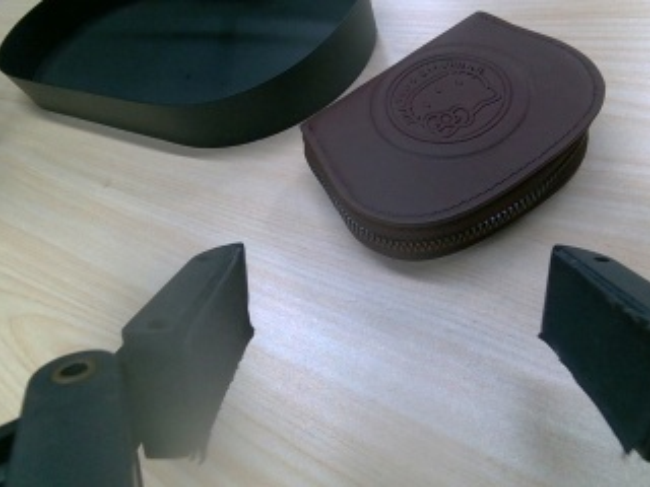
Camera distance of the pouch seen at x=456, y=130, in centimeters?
15.9 cm

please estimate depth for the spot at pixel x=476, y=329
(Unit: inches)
5.7 in

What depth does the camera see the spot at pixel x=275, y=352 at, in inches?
6.4 in

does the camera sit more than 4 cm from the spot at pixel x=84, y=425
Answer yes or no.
yes

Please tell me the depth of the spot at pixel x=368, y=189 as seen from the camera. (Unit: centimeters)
15.7 cm

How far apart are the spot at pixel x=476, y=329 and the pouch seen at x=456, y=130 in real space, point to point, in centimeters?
7.2 cm

